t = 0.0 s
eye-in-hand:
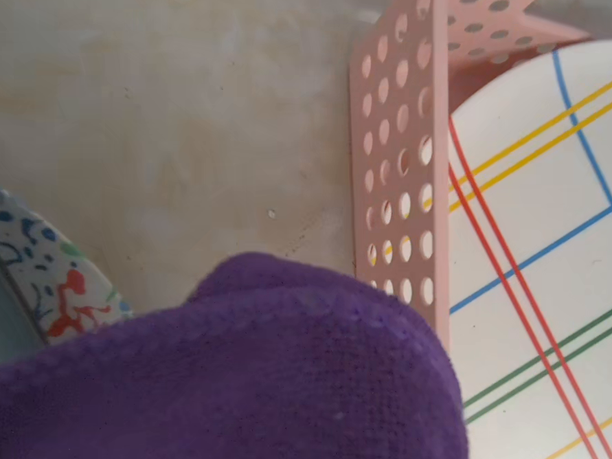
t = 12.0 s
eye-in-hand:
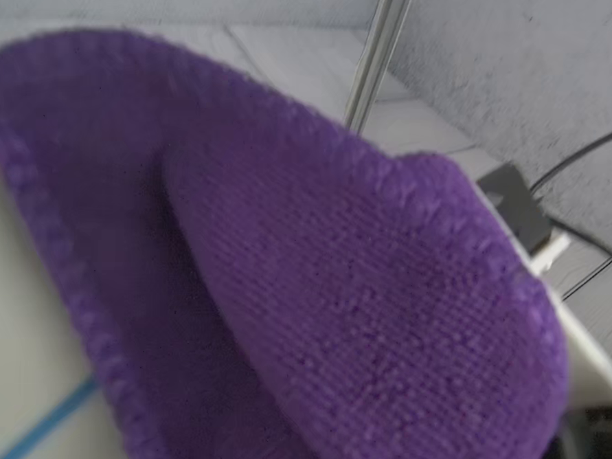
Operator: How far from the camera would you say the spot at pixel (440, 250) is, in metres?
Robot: The spot at pixel (440, 250) sits about 0.062 metres away.
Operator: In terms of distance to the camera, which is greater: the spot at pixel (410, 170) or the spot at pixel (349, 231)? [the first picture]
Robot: It would be the spot at pixel (349, 231).
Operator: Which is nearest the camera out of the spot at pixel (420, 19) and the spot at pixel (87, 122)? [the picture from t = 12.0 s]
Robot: The spot at pixel (87, 122).
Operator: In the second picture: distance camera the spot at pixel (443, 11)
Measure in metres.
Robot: Its depth is about 0.704 metres.
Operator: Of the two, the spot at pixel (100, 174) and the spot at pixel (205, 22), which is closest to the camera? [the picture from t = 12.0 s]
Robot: That's the spot at pixel (100, 174).
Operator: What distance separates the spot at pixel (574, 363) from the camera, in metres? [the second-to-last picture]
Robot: Close to 0.212 metres.
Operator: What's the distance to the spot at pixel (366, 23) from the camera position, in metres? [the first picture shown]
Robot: It's 0.234 metres away.
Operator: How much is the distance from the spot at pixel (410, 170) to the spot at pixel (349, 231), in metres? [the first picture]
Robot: The distance is about 0.059 metres.
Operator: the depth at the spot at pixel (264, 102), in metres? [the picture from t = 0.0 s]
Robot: 0.211 metres.
